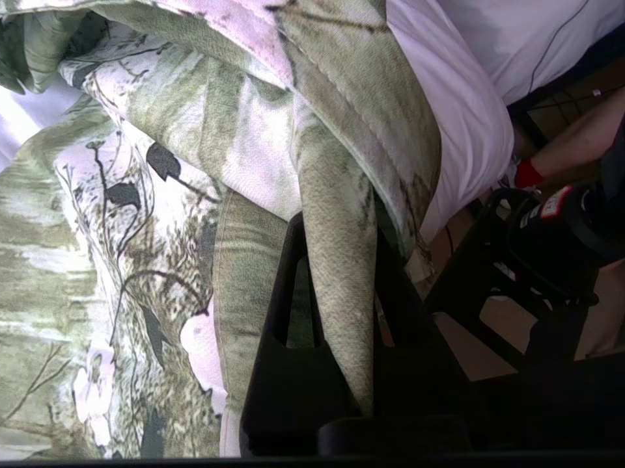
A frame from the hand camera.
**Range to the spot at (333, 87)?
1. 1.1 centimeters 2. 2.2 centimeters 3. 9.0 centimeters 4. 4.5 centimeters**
3.

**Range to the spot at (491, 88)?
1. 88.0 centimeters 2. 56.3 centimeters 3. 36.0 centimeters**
2.

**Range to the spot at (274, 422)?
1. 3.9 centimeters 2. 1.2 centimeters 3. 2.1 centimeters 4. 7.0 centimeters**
4.

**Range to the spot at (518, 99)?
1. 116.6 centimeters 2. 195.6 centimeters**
1.

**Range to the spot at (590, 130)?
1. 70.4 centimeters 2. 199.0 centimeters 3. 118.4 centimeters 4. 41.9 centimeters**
3.

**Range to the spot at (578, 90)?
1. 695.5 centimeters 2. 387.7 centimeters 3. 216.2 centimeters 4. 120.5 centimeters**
4.

